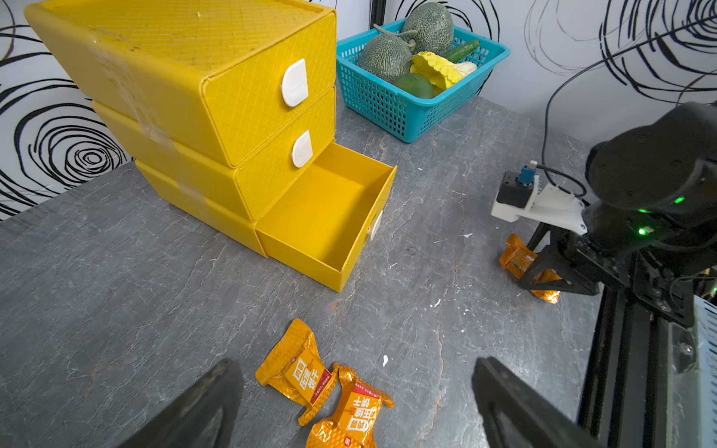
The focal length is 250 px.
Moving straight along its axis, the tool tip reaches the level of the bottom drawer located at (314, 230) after 27 cm.
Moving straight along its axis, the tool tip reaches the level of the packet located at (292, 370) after 11 cm.
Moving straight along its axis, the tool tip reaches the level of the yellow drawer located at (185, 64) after 15 cm.
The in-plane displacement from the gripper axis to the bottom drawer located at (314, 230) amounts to 6 cm left and 9 cm down.
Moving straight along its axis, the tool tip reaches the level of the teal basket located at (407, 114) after 42 cm.
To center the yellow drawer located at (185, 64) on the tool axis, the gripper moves 12 cm left and 10 cm up.
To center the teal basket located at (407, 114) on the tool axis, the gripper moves 9 cm right and 5 cm up.
